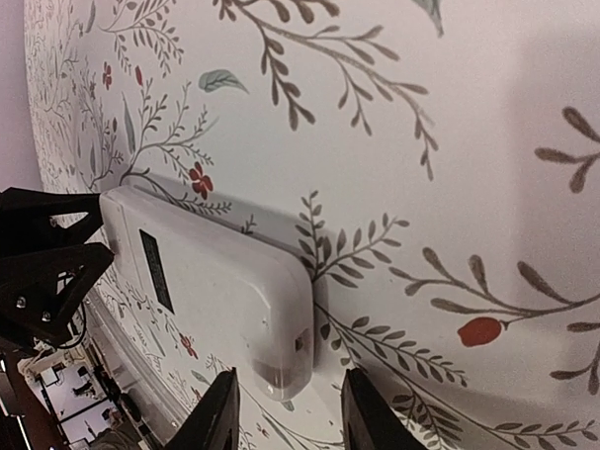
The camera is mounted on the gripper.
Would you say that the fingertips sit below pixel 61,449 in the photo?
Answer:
no
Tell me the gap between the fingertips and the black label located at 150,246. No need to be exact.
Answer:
77 mm
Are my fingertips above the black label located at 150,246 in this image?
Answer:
no
